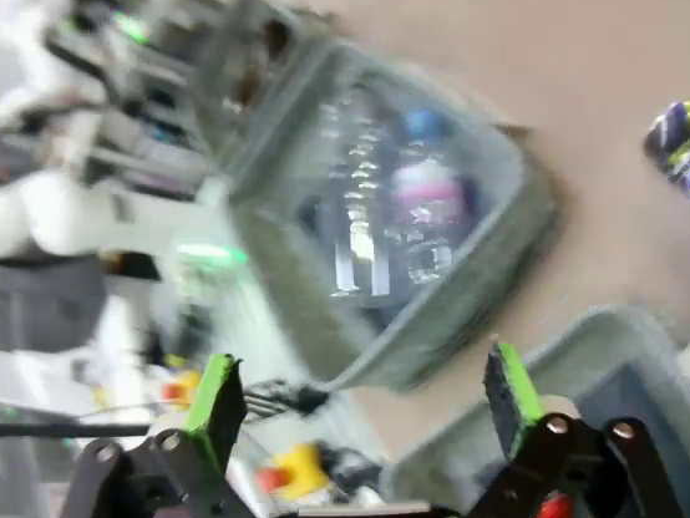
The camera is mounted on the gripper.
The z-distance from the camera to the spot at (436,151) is 0.404 metres.
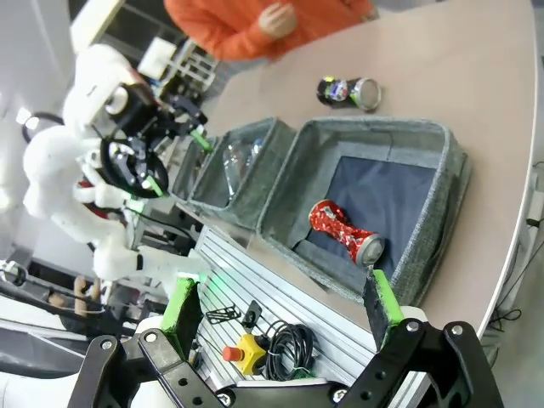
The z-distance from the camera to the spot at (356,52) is 0.614 metres.
